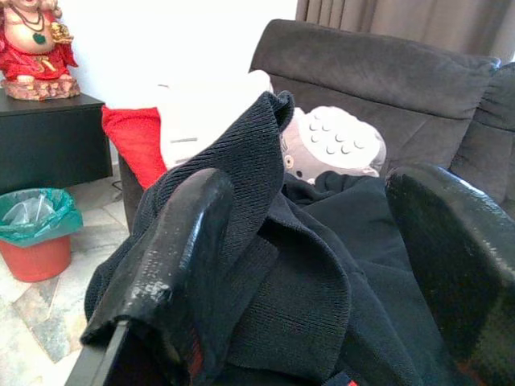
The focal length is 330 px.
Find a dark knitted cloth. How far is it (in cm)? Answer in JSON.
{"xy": [314, 299], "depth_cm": 12.3}
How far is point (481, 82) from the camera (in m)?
0.91
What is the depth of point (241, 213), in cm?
11.4
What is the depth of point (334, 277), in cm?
12.5
